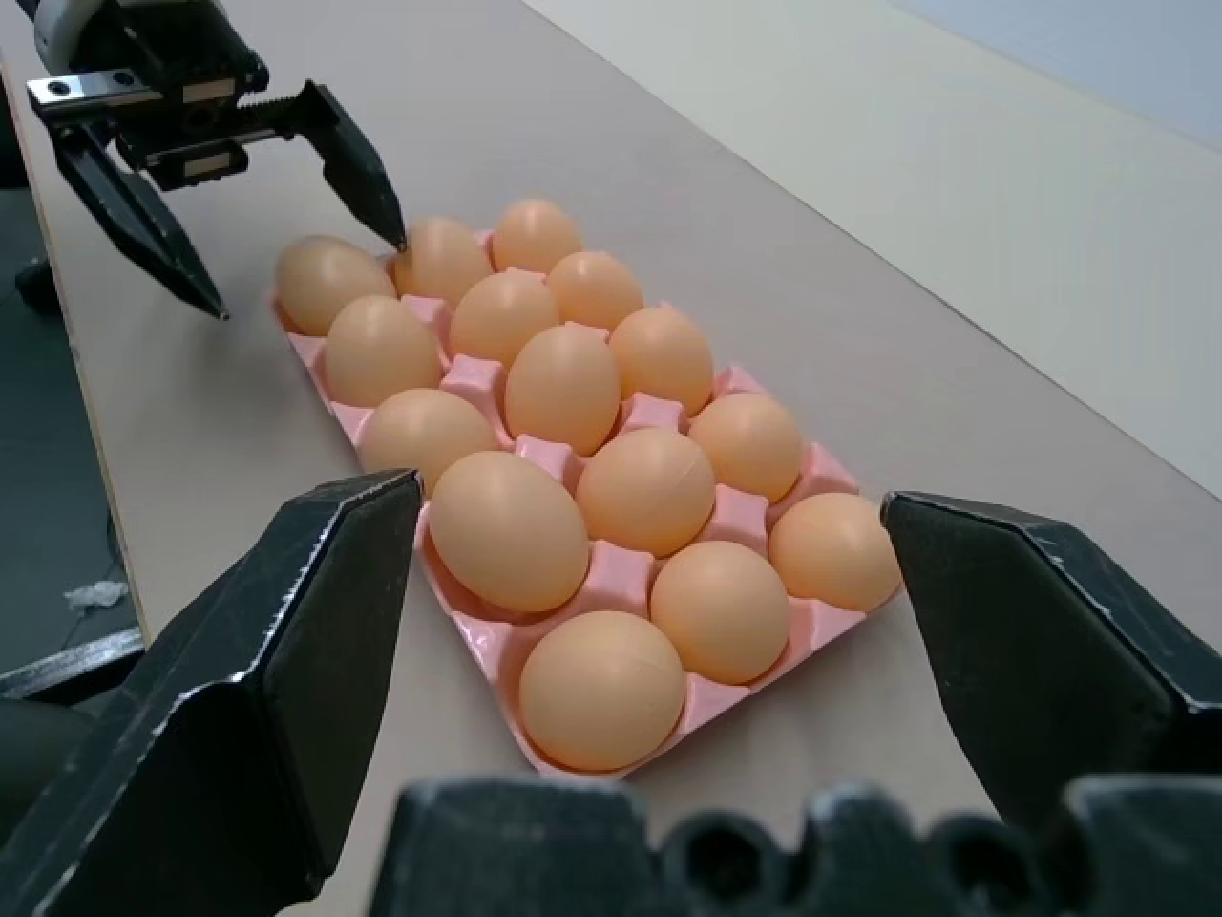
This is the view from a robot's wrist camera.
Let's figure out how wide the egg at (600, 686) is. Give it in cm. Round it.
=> 4 cm
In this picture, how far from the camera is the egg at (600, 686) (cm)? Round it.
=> 18 cm
